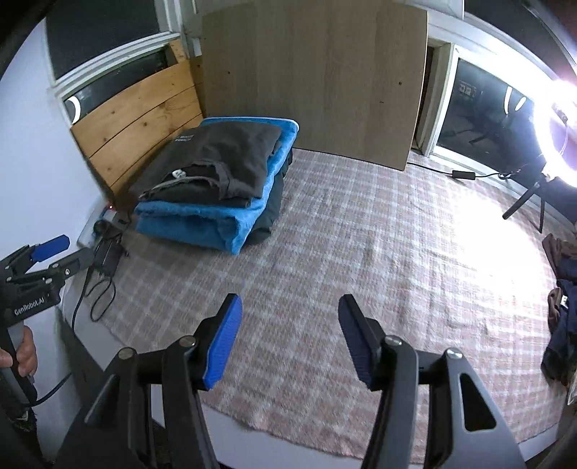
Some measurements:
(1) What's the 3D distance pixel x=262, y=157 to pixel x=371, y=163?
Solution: 0.262 m.
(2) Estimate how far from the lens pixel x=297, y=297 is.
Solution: 0.296 m.
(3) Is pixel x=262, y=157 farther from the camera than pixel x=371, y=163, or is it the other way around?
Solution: Pixel x=371, y=163.
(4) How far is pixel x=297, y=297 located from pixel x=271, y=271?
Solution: 0.057 m.
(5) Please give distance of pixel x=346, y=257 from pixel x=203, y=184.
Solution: 0.247 m.
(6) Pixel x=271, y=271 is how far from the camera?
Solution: 0.325 m.
